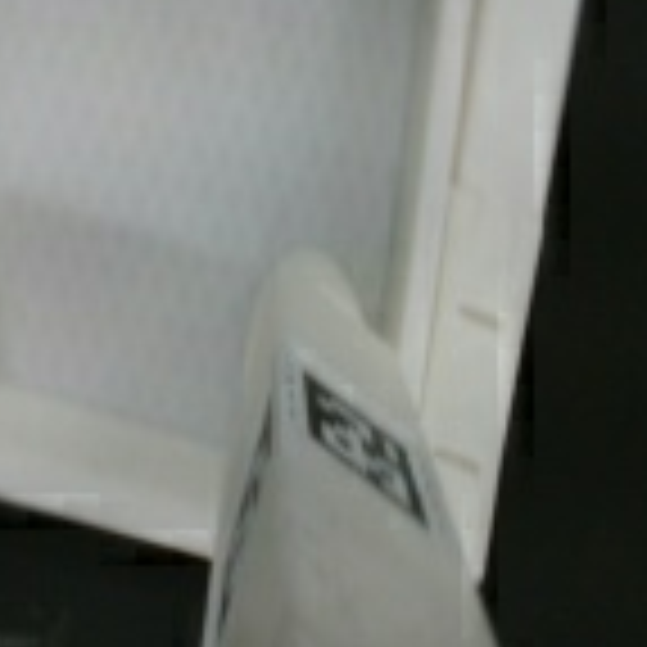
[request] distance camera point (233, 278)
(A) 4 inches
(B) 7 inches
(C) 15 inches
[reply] B
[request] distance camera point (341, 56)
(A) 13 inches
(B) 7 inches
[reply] B
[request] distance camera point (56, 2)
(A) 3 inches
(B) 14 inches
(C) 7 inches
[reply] C
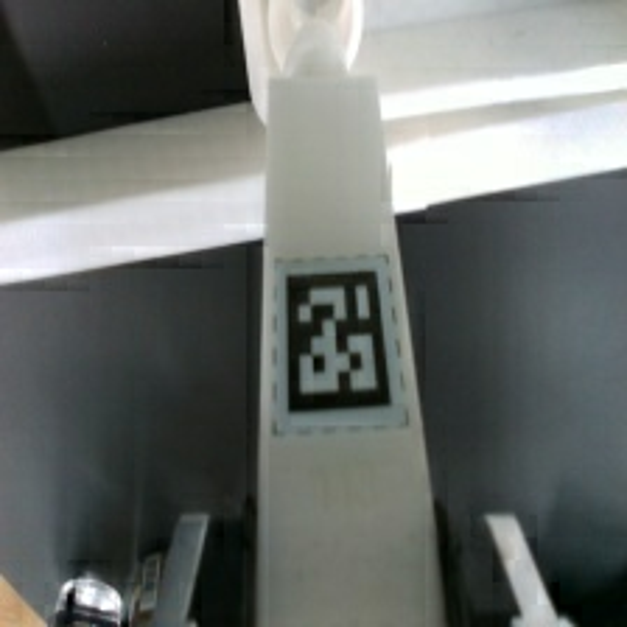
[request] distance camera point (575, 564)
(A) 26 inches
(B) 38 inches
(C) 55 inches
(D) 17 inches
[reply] D
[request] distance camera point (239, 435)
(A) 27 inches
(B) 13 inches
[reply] B
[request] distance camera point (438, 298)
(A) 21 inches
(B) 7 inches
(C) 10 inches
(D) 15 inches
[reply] C
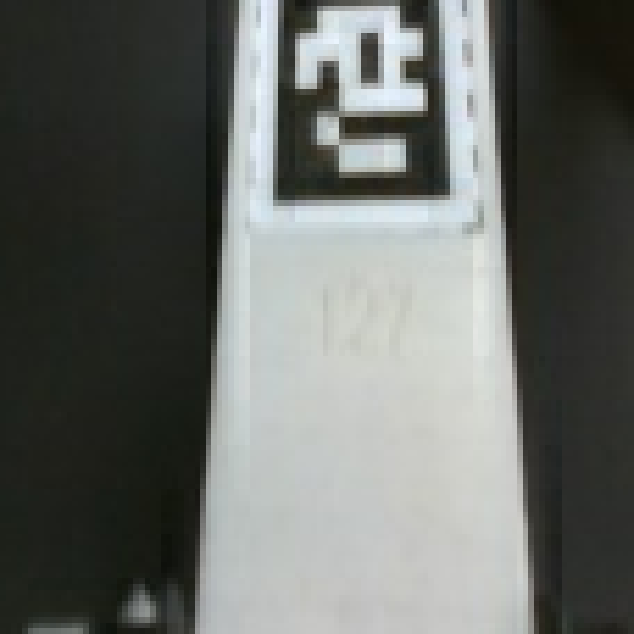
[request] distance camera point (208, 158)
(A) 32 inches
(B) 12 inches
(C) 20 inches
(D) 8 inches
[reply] D
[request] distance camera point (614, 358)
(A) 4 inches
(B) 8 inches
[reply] B
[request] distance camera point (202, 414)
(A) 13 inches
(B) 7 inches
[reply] B
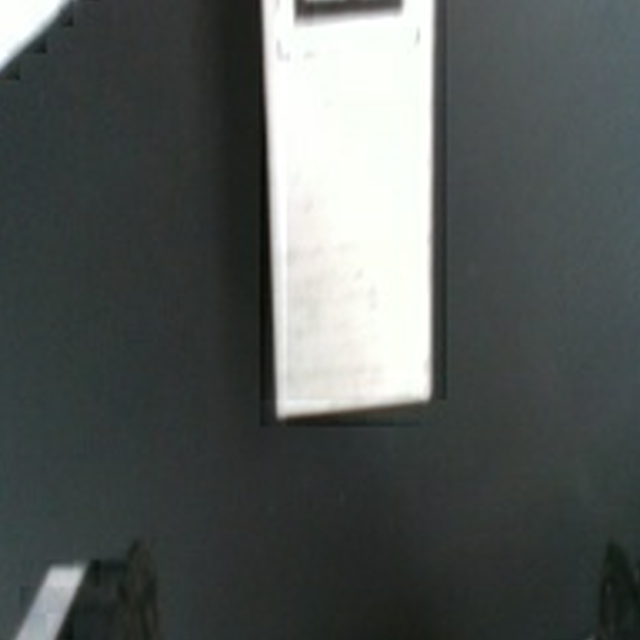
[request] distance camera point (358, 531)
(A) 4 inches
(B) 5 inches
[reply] B
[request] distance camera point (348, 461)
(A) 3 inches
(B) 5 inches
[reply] B
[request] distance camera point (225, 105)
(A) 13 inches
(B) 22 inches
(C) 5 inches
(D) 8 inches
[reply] C
